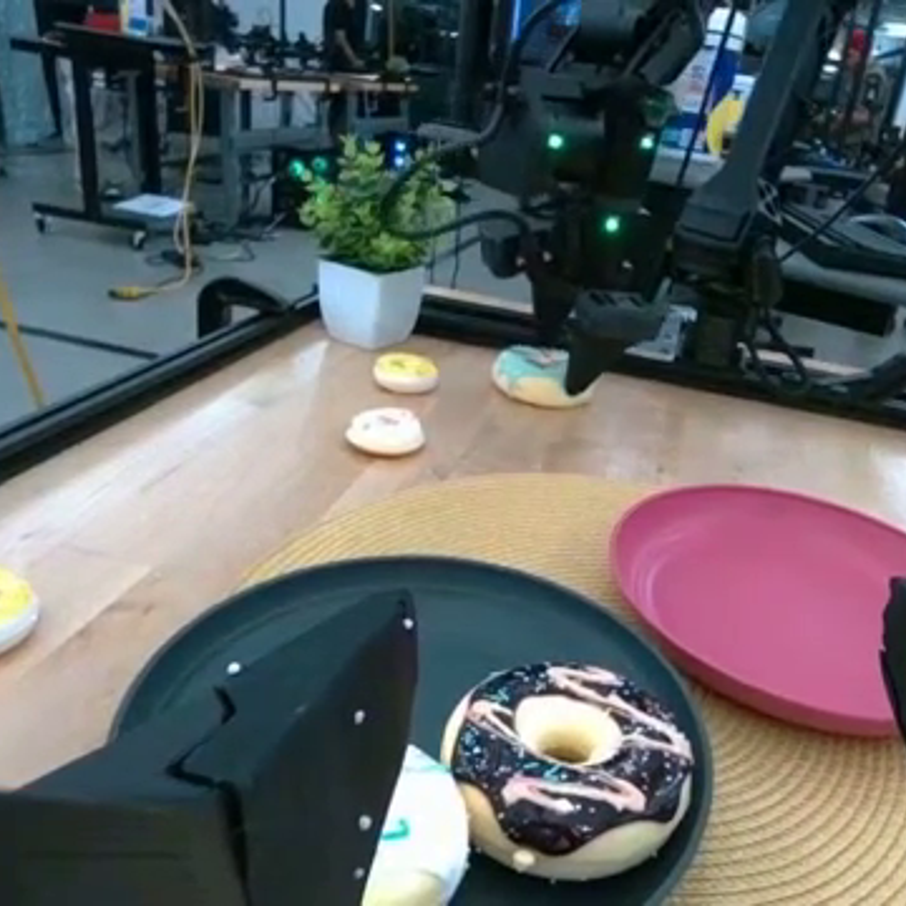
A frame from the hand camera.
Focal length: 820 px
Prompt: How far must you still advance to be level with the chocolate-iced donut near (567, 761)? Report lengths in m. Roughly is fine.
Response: Roughly 0.12 metres.

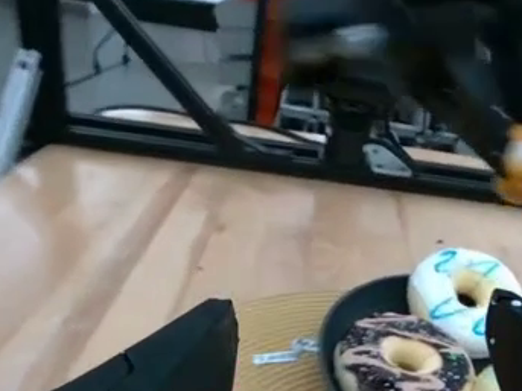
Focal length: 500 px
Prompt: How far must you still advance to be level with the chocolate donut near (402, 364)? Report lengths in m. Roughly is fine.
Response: Roughly 0.15 metres.

